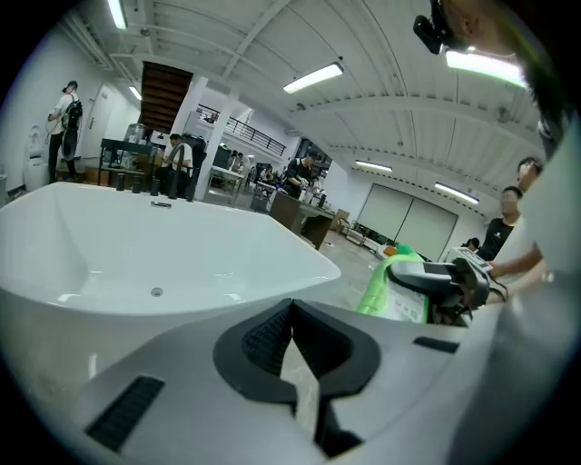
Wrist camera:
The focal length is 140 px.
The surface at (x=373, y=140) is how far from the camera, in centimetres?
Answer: approx. 288.2 centimetres
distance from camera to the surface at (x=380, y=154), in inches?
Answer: approx. 126.4 inches
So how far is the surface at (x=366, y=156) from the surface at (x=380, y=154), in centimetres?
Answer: approx. 45.9 centimetres
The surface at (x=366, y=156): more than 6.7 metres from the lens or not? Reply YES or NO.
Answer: NO
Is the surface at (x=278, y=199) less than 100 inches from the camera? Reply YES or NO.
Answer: YES
